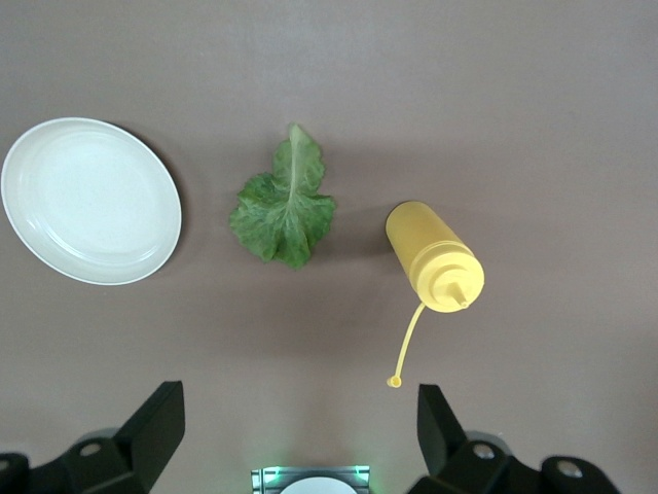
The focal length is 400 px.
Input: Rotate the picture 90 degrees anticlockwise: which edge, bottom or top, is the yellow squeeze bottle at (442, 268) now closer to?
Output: Top.
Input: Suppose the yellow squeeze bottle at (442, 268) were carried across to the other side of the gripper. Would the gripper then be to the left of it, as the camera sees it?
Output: No.
